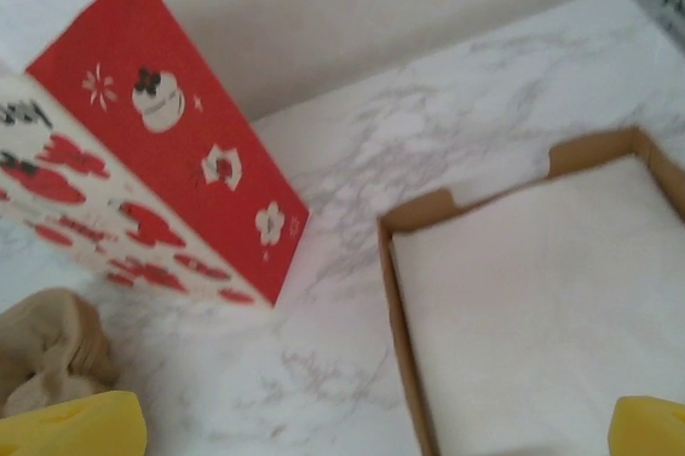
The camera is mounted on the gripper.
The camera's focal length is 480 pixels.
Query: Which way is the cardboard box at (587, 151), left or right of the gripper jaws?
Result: Right, no doubt.
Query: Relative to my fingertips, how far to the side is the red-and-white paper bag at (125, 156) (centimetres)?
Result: That's 15.3 cm to the left.
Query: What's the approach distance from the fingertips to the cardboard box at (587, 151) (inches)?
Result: 11.4 in more.
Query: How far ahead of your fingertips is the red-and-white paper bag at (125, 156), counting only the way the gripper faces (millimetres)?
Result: 209 mm in the pointing direction.
